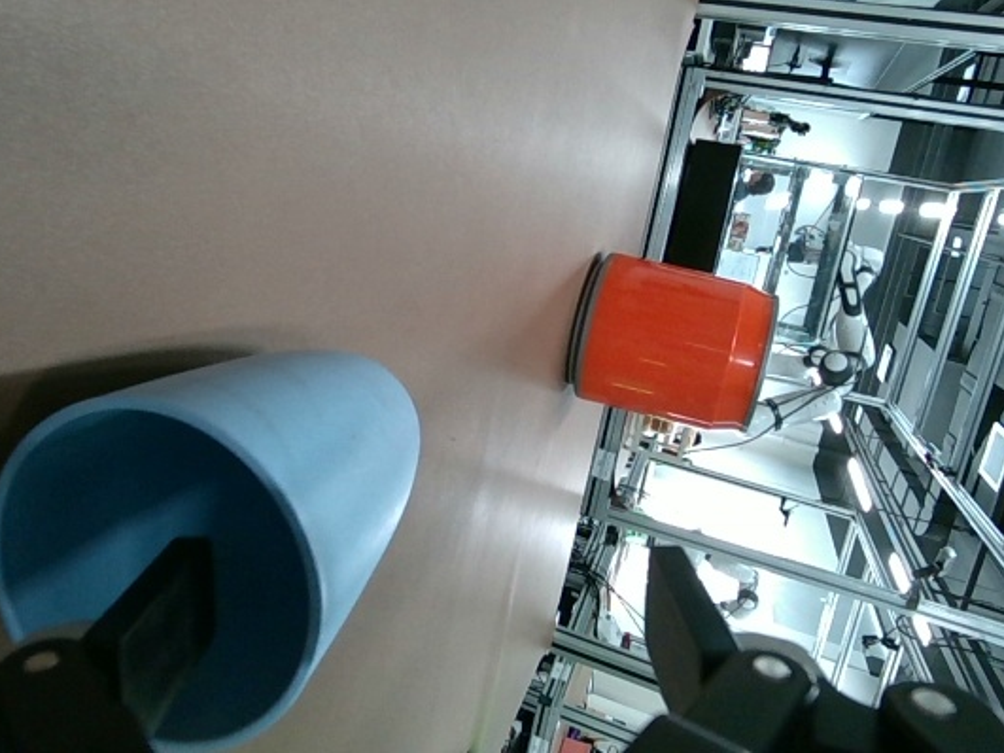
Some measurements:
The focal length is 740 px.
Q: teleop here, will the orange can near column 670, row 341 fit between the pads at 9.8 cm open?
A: No
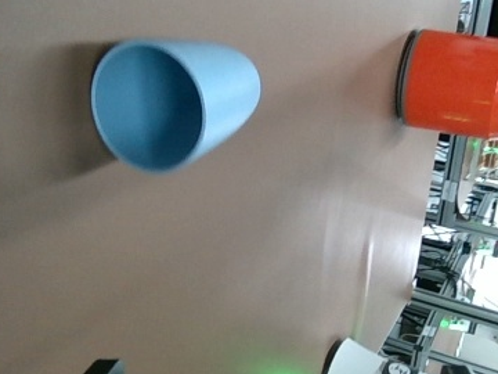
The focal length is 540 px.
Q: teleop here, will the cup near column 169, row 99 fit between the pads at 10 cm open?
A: Yes
